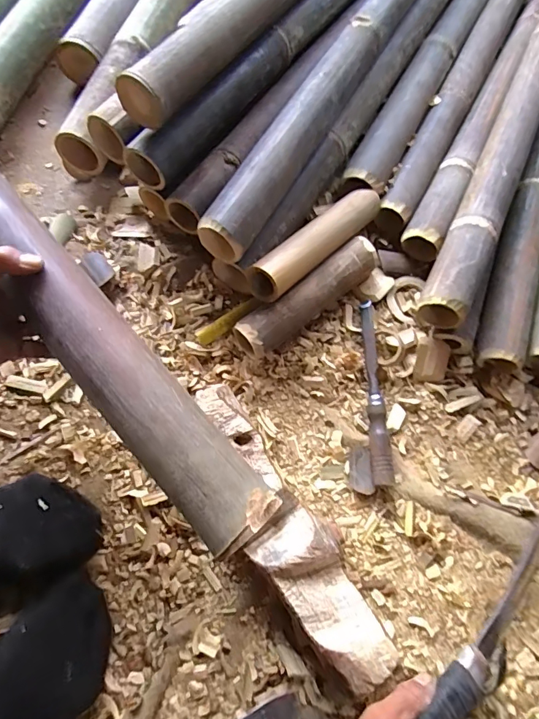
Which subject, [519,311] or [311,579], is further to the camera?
[519,311]

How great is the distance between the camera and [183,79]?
1.560 feet

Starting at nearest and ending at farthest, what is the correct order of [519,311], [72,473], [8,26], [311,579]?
[311,579]
[72,473]
[519,311]
[8,26]

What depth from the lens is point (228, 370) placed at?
574 millimetres

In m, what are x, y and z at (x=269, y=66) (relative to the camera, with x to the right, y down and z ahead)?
(0.000, -0.403, 0.588)

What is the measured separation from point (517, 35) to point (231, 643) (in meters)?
1.048

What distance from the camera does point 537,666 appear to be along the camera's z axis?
0.495m

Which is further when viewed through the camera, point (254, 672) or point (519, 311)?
point (519, 311)

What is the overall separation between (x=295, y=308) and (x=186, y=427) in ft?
0.769

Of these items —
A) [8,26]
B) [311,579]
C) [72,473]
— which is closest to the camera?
[311,579]

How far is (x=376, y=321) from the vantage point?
615 mm

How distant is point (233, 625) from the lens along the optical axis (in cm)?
48.6

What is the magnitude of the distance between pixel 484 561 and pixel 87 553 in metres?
0.447

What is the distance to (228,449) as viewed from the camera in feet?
1.272

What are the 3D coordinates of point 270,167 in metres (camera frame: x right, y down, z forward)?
(0.001, -0.232, 0.522)

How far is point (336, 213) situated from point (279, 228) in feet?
0.263

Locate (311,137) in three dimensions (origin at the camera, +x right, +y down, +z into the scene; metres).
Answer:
(0.055, -0.291, 0.567)

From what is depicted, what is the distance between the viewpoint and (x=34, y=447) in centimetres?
52.6

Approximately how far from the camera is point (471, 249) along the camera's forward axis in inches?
21.64

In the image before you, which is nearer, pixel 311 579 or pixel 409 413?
pixel 311 579

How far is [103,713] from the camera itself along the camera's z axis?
1.475 feet

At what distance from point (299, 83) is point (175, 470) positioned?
549 mm

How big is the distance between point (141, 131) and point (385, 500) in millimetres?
530
